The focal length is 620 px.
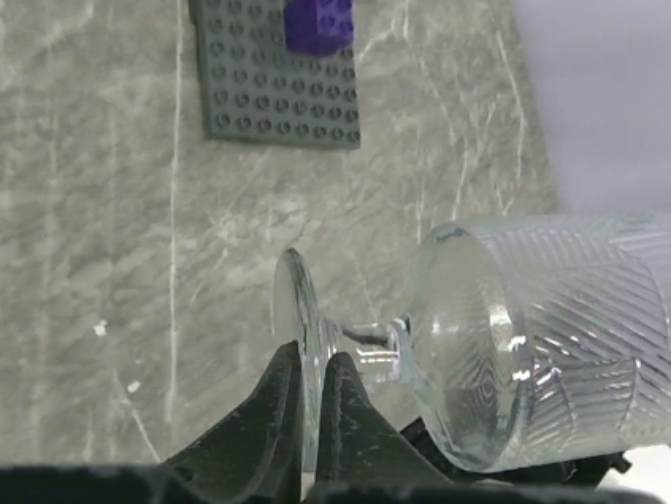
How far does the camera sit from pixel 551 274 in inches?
5.85

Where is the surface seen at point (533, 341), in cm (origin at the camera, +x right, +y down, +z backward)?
(4.6, 2.1, -14.2)

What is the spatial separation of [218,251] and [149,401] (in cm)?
10.8

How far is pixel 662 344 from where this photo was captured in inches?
5.67

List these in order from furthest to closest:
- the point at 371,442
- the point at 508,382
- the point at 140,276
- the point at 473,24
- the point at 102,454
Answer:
the point at 473,24, the point at 140,276, the point at 102,454, the point at 508,382, the point at 371,442

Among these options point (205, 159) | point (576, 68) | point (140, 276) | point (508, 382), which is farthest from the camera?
point (576, 68)

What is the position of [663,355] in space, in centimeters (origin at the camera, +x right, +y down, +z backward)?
(7.8, 2.5, -14.4)

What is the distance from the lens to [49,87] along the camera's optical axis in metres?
0.366

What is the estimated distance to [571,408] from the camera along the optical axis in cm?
14.4

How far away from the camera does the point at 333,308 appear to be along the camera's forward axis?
1.582 ft

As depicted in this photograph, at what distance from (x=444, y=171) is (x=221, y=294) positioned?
25.9 cm

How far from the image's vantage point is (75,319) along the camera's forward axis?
36.1 centimetres

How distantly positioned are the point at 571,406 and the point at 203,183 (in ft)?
1.063

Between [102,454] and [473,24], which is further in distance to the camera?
[473,24]

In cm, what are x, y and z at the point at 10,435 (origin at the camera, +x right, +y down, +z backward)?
(-17.7, 10.0, -33.4)

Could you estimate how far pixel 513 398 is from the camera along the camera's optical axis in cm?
14.2

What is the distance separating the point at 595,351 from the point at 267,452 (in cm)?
9.1

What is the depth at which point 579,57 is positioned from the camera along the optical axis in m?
0.670

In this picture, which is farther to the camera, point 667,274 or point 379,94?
point 379,94

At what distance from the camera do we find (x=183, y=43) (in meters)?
0.422

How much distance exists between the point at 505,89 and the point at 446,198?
158 mm

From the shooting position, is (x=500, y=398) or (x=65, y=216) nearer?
(x=500, y=398)

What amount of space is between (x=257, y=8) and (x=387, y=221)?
0.635 feet
